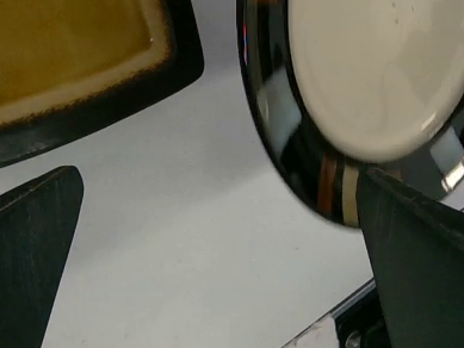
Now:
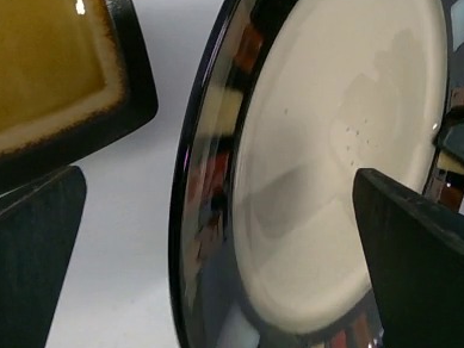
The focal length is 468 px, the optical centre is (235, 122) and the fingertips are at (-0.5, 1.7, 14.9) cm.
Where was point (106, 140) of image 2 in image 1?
[153, 98]
